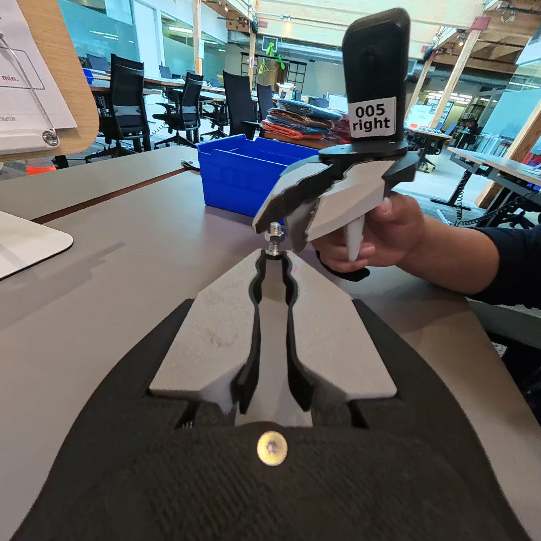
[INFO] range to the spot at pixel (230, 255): 13.6 inches
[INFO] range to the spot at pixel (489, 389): 8.8 inches
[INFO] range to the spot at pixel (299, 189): 6.7 inches
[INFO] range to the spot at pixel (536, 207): 75.6 inches
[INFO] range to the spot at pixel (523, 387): 17.3 inches
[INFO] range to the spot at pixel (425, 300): 12.8 inches
